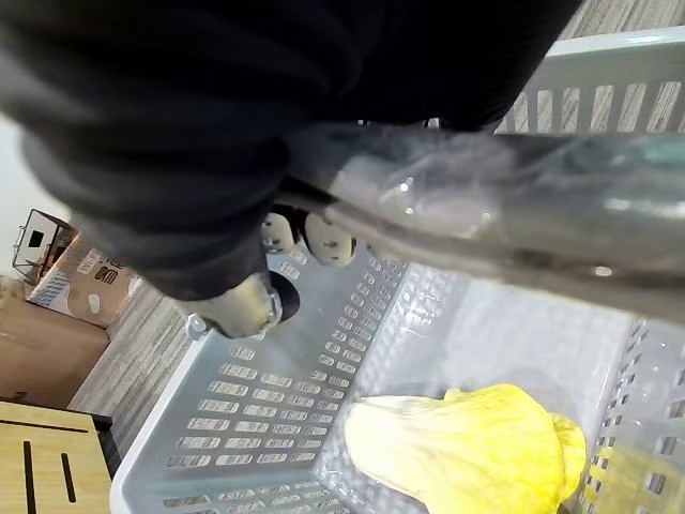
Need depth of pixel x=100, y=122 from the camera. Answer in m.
That's 0.044 m.
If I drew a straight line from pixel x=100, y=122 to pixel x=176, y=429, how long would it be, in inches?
They're about 8.4 in apart.
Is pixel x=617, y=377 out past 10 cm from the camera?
yep
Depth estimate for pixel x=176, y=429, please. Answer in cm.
Close to 20.5 cm.
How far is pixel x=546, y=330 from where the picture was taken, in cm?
28.1 cm.
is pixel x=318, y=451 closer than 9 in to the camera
nope
